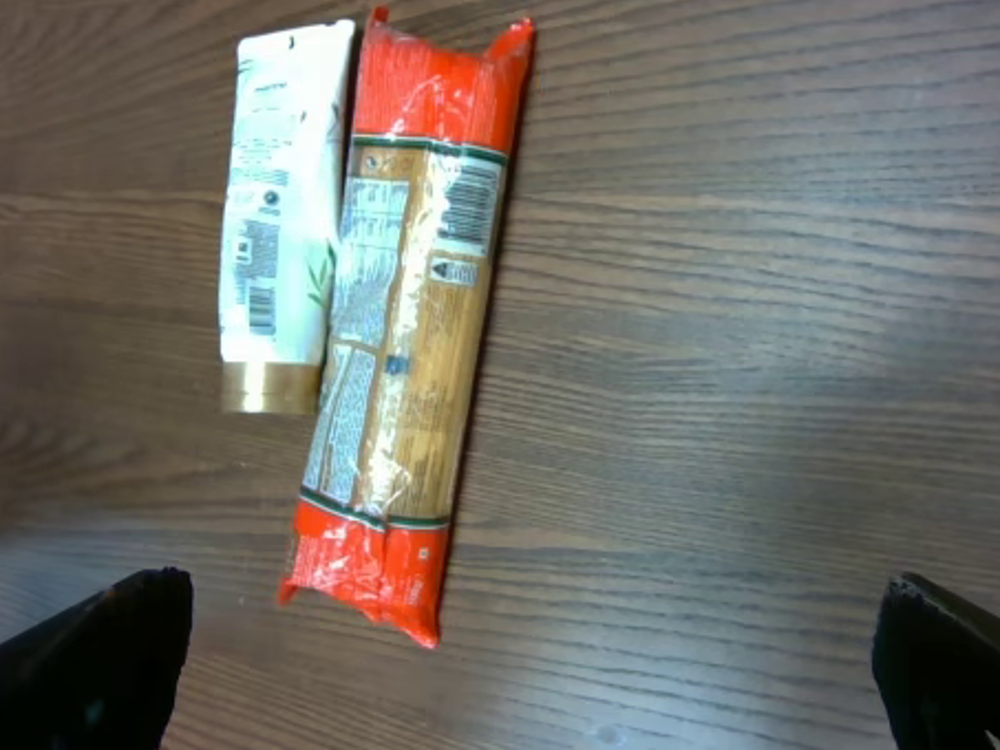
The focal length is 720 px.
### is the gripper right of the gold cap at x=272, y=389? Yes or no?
yes

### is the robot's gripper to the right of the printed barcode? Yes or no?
yes

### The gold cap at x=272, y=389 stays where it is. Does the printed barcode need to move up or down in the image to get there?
down

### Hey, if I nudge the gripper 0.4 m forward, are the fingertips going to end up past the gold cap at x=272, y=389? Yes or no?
yes

